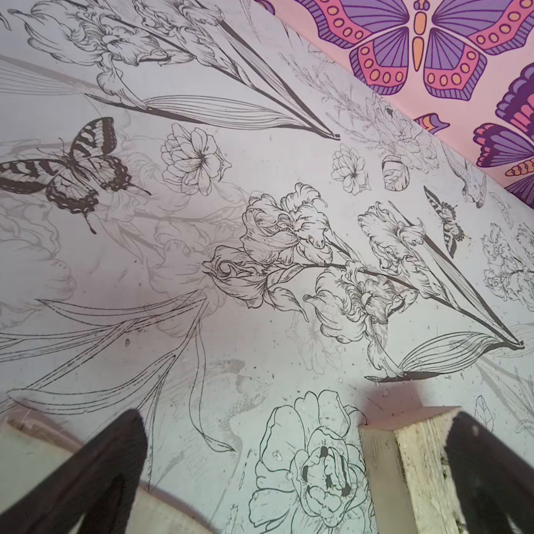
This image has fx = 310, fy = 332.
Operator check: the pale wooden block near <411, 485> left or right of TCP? Right.
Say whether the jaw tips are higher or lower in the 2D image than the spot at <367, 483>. Higher.
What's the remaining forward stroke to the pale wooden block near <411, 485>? 54 mm.
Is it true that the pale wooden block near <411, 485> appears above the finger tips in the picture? No.
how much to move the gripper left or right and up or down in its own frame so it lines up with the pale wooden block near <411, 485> 74 mm to the right, then 130 mm down.
